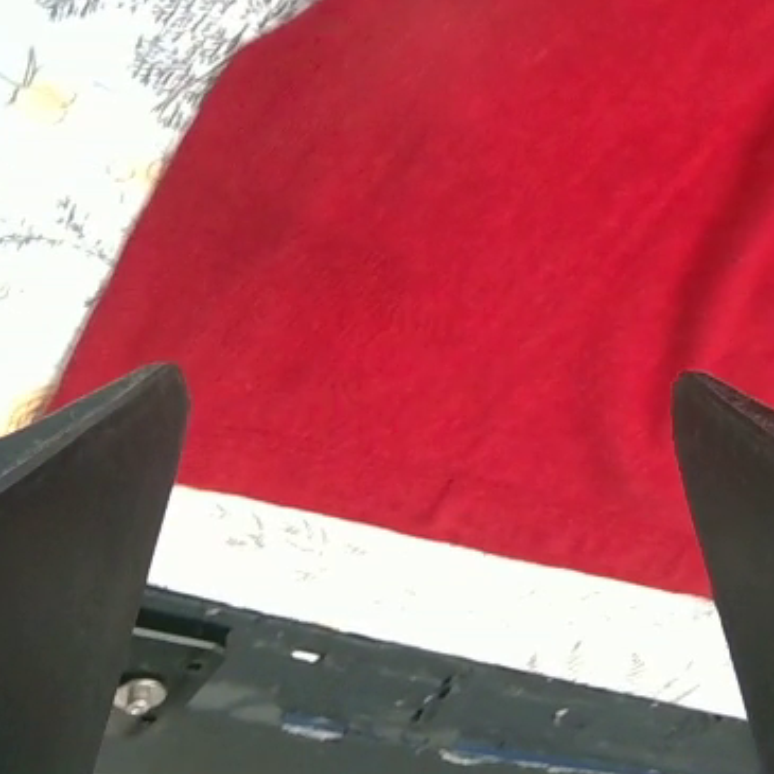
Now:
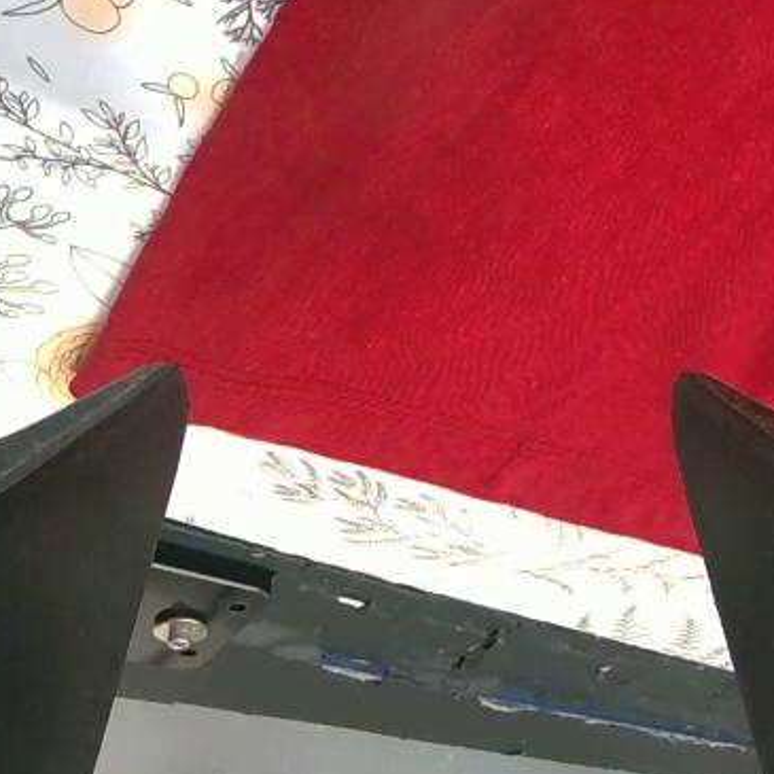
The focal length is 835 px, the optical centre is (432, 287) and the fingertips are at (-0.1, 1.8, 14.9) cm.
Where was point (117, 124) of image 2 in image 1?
[64, 204]
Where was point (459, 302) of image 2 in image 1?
[380, 348]
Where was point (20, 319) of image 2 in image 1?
out of view
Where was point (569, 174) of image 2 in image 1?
[465, 229]
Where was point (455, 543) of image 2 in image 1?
[399, 585]
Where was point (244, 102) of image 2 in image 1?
[177, 178]
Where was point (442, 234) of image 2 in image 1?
[358, 287]
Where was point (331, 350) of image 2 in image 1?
[268, 400]
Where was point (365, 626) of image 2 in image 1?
[321, 681]
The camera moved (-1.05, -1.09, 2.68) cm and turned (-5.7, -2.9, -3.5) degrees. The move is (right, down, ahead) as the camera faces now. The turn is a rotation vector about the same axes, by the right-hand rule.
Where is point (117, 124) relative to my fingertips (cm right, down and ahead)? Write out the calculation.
In image 1: (64, 204)
Lens distortion: small
Without the rotation = (64, 204) rotated by (5.7, 2.9, 3.5) degrees = (116, 101)
Shift in y = 101 - 124 = -23 px
Pixels from centre = 101 - 287 = -186 px
Depth = (focal length * move down - pixels from centre * move ahead) / shift = (835 * (-1.09) - (-186) * 2.68) / (-23) = (-910.15 - (-498.48)) / (-23) = -411.67 / (-23) = 17.9 cm
Right of the camera = (x - centre x) * depth / focal length = (117 - 432) * 17.9 / 835 = -6.8 cm
Down from the camera = (y - centre y) * depth / focal length = (124 - 287) * 17.9 / 835 = -3.5 cm
From the fingertips = (right, down, depth) - fingertips = (-6.8, -3.5, 17.9) - (-0.1, 1.8, 14.9) = (-6.7, -5.3, 3.0) cm
If I closed now, would that point be between the fingertips? no
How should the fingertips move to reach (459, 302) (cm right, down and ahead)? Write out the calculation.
In image 1: (380, 348)
Lens distortion: small
Without the rotation = (380, 348) rotated by (5.7, 2.9, 3.5) degrees = (421, 263)
Shift in y = 263 - 302 = -39 px
Pixels from centre = 263 - 287 = -24 px
Depth = (focal length * move down - pixels from centre * move ahead) / shift = (835 * (-1.09) - (-24) * 2.68) / (-39) = (-910.15 - (-64.32)) / (-39) = -845.83 / (-39) = 21.7 cm
Right of the camera = (x - centre x) * depth / focal length = (459 - 432) * 21.7 / 835 = 0.7 cm
Down from the camera = (y - centre y) * depth / focal length = (302 - 287) * 21.7 / 835 = 0.4 cm
From the fingertips = (right, down, depth) - fingertips = (0.7, 0.4, 21.7) - (-0.1, 1.8, 14.9) = (0.8, -1.4, 6.8) cm
If I closed now, would that point be between the fingertips? no
